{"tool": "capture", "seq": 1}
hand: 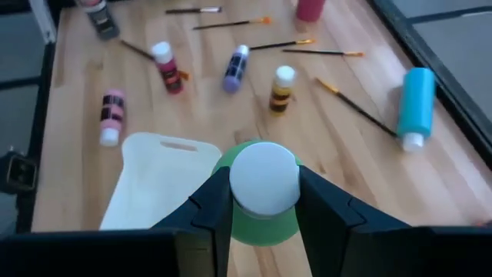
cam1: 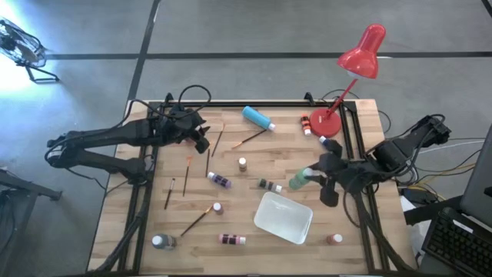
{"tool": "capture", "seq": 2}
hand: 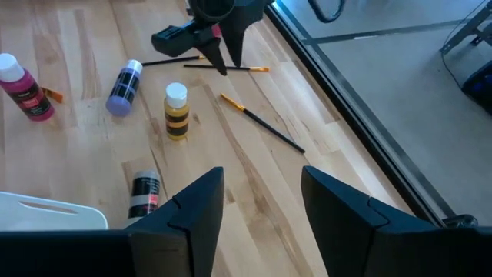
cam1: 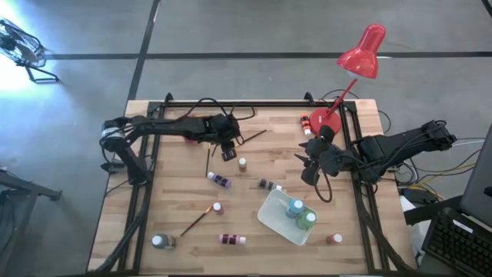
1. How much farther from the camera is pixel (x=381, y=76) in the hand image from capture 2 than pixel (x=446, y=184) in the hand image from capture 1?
161.7 cm.
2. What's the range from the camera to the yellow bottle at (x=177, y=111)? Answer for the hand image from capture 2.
Approx. 33.6 cm.
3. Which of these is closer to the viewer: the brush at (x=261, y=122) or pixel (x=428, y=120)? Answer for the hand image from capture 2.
The brush at (x=261, y=122).
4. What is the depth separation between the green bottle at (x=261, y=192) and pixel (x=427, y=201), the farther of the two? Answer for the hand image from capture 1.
Approx. 29.6 cm.
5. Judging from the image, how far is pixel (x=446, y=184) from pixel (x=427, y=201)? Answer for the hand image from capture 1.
Approx. 4.9 cm.
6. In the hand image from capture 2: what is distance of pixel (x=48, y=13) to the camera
Approx. 47.8 cm.
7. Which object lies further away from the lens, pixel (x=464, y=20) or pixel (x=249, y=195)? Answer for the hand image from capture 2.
Pixel (x=464, y=20).
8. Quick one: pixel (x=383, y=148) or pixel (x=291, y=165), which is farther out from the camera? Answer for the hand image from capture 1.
Pixel (x=383, y=148).
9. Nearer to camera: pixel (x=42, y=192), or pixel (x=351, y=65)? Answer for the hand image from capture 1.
Pixel (x=42, y=192).
